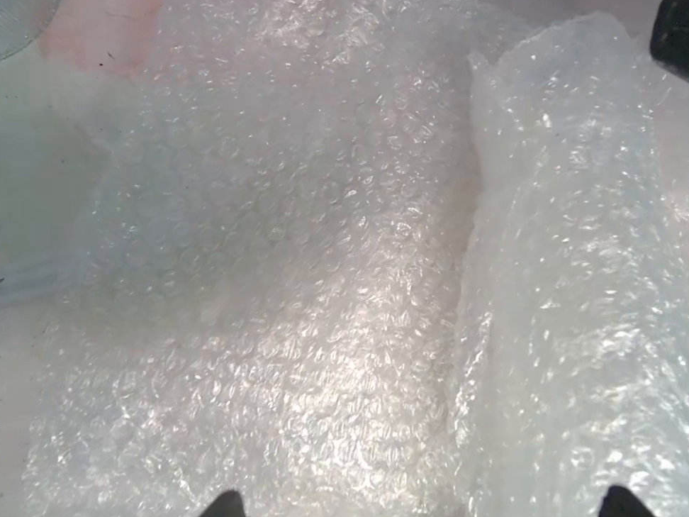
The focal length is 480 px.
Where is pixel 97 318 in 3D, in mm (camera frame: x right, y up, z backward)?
(-113, -25, -250)

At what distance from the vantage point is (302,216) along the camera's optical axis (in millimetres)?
246

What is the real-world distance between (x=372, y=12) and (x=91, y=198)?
0.166 metres

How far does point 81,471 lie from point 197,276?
9.3 centimetres

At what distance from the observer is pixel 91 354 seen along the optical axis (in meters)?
0.249

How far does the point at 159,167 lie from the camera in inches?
9.96

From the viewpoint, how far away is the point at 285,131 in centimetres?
25.0

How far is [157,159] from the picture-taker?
25.3 centimetres

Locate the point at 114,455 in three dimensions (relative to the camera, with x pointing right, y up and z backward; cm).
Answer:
(-10.1, -8.2, -24.5)

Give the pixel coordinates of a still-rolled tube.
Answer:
(568,285)

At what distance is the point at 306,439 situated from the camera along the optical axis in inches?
9.41

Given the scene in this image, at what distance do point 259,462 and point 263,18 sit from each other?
20.8cm

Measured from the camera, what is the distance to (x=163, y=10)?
10.20 inches

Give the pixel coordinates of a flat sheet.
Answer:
[273, 248]

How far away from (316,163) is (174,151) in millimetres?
70

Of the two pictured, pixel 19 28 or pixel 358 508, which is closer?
pixel 358 508

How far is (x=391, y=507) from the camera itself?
0.235 m
